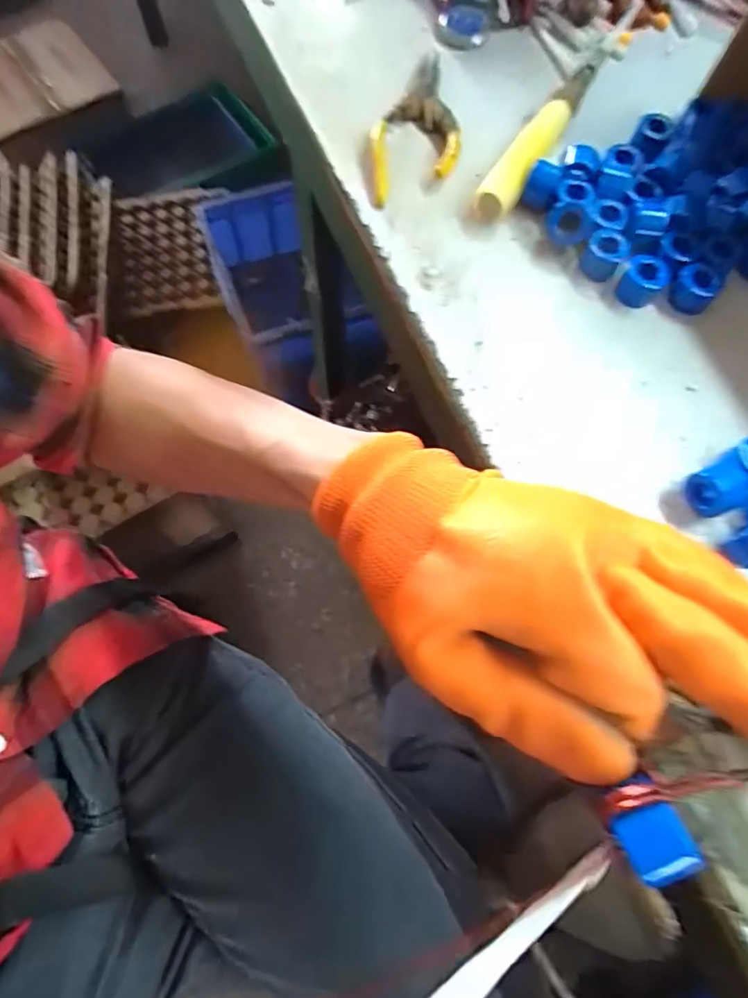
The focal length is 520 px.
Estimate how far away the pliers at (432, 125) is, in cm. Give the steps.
Opposite edges: (436, 54), (378, 207)
Physical size parallel to the image plane ~ 11.9 cm
Size in pixels = sqrt((436 - 378)**2 + (207 - 54)**2) = 164 px
Distance from the camera = focal length * physical size / size in pixels = 520 * 11.9 / 164 = 37.7 cm
